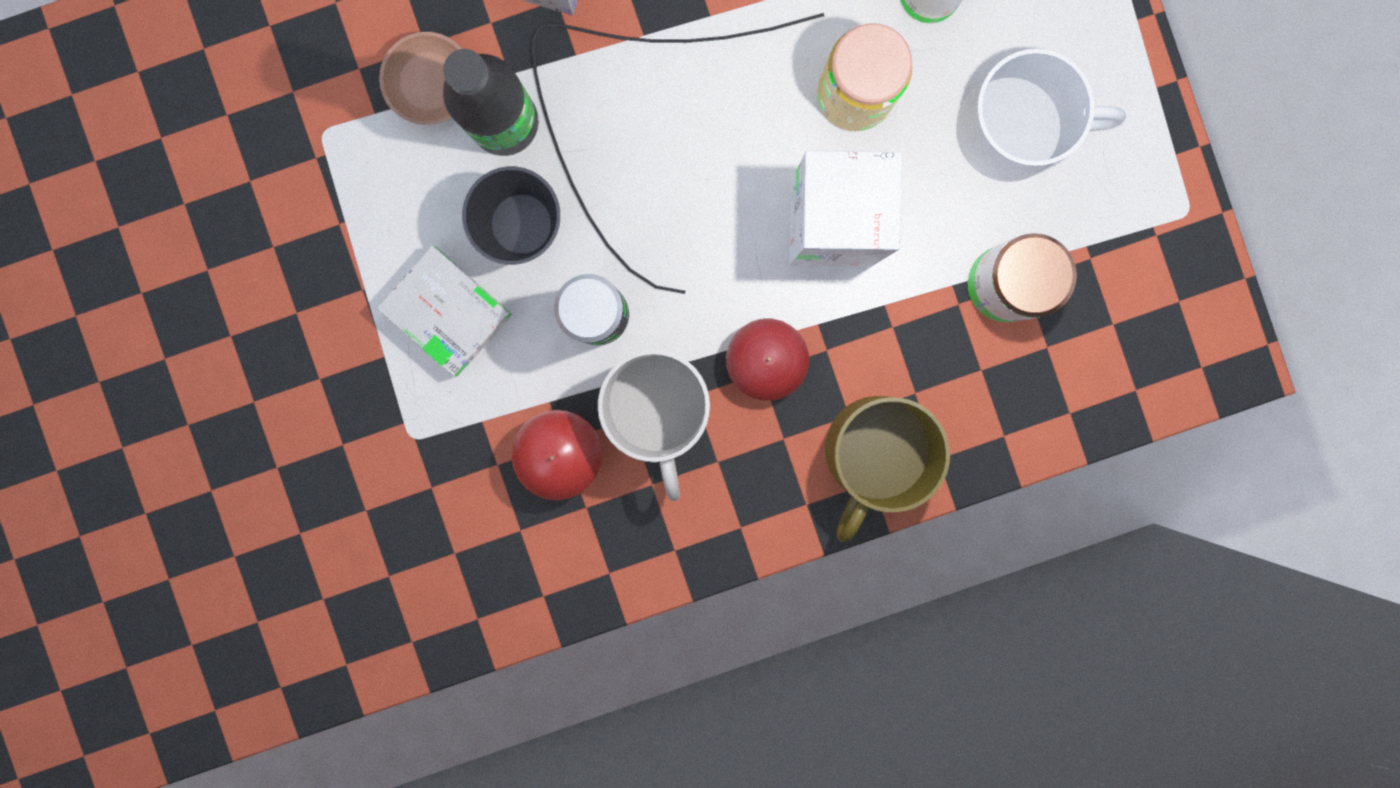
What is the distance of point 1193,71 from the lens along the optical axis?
2.054 m

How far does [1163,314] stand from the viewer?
1.374 metres

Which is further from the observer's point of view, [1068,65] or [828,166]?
[1068,65]

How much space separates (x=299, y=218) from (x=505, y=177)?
0.637 feet

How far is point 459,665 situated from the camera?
1378 millimetres

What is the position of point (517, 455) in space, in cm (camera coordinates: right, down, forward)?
(-15.0, 5.1, 132.0)

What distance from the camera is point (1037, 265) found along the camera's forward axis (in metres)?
1.251

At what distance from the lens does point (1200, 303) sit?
4.509ft

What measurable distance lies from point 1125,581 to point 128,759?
1048 millimetres

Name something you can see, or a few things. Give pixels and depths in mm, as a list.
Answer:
- can (591, 310): 1240 mm
- bottle (489, 102): 1198 mm

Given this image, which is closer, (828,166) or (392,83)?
(828,166)

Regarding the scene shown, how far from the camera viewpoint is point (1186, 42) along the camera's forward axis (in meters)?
2.054

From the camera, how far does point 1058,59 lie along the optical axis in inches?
49.84

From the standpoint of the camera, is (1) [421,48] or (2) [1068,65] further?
(1) [421,48]

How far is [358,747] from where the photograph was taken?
81.27 inches

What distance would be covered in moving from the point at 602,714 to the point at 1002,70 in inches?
42.30

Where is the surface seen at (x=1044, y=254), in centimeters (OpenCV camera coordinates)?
(26.8, -10.9, 125.1)

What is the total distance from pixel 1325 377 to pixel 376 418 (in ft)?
4.192
